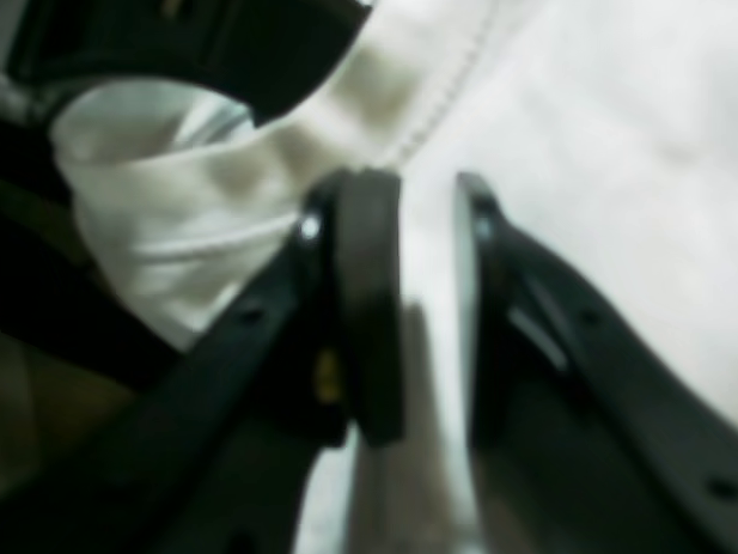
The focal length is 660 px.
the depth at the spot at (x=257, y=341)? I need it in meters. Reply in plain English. The distance from the camera to the spot at (x=257, y=341) comes out to 0.082 m.
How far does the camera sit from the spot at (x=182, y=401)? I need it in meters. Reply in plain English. Relative to the camera, the spot at (x=182, y=401) sits at a depth of 0.072 m.
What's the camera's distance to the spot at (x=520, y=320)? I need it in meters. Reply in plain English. Looking through the camera, the spot at (x=520, y=320) is about 0.089 m away.
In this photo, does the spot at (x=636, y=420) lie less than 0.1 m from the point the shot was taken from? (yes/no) yes
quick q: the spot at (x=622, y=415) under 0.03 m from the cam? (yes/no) no
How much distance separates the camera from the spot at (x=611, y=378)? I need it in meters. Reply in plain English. From the viewpoint of this photo, the spot at (x=611, y=378) is 0.070 m away.
